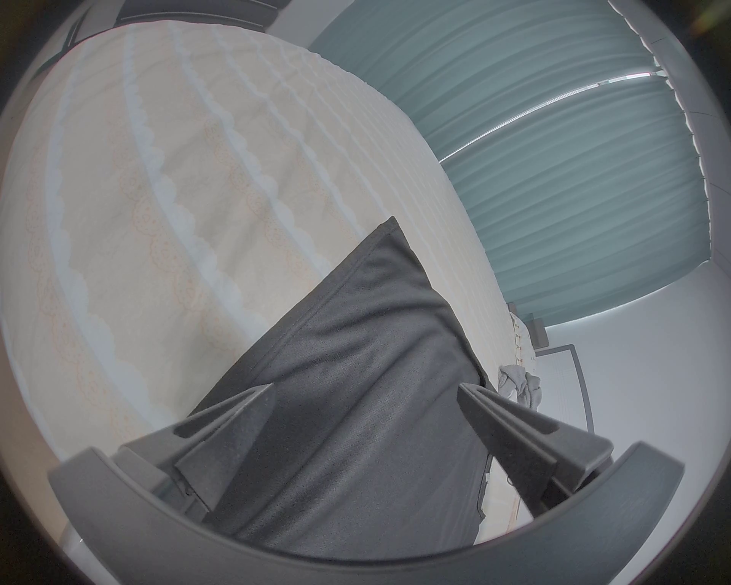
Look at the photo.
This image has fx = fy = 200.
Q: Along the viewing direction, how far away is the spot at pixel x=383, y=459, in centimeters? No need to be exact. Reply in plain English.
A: The spot at pixel x=383, y=459 lies at roughly 14 centimeters from the camera.
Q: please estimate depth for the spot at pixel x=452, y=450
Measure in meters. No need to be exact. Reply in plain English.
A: In camera coordinates, the spot at pixel x=452, y=450 has a depth of 0.22 meters.
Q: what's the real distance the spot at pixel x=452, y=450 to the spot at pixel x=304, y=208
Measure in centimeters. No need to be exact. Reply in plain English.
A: The segment joining the spot at pixel x=452, y=450 and the spot at pixel x=304, y=208 has a length of 36 centimeters.
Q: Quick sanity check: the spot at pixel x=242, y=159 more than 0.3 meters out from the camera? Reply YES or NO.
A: NO
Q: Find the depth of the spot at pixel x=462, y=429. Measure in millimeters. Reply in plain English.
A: Along the camera's viewing axis, the spot at pixel x=462, y=429 is 255 millimeters out.
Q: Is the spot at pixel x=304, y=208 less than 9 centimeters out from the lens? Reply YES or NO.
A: NO
